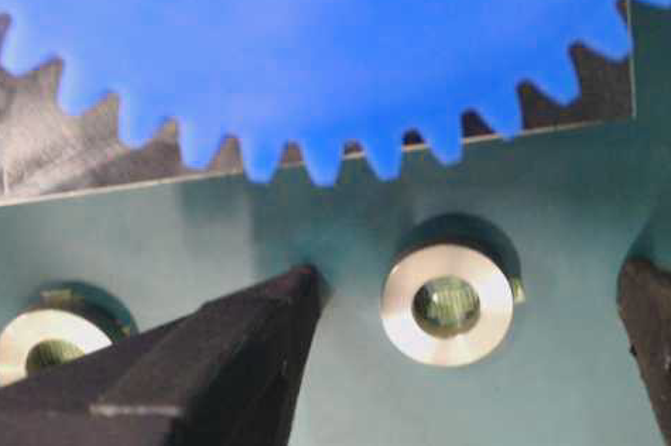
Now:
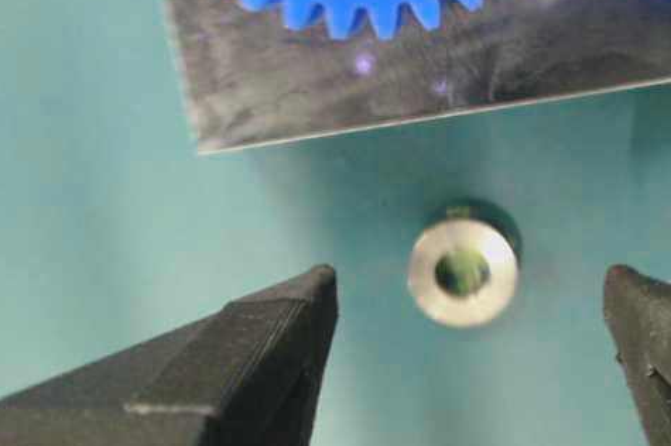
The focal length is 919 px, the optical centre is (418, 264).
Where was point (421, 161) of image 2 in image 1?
[4, 235]
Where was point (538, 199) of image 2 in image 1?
[147, 279]
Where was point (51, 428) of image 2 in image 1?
on the gripper
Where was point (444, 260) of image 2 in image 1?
[43, 346]
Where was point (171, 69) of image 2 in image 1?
out of view
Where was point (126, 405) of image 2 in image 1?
on the gripper
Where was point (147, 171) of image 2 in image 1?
out of view
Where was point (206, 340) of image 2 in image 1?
on the gripper
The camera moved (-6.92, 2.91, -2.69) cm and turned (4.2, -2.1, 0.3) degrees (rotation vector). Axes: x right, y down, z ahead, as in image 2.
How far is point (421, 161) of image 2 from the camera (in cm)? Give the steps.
Match in image 1: (4, 235)
Lens distortion: small
Corrected for the turn = (4, 235) rotated by (-4.2, 2.1, -0.3) degrees = (44, 304)
Disparity in x = 44 - 421 = -377 px
Pixels from centre = 44 - 418 = -374 px
Depth = (focal length × move right - pixels from centre × move ahead) / disparity = (919 × (-6.92) - (-374) × (-2.69)) / (-377) = (-6359.48 - 1006.06) / (-377) = -7365.54 / (-377) = 19.5 cm
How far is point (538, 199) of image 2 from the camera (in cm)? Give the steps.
Match in image 1: (147, 279)
Lens distortion: small
Corrected for the turn = (147, 279) rotated by (-4.2, 2.1, -0.3) degrees = (183, 347)
Disparity in x = 183 - 538 = -355 px
Pixels from centre = 183 - 418 = -235 px
Depth = (focal length × move right - pixels from centre × move ahead) / disparity = (919 × (-6.92) - (-235) × (-2.69)) / (-355) = (-6359.48 - 632.15) / (-355) = -6991.63 / (-355) = 19.7 cm
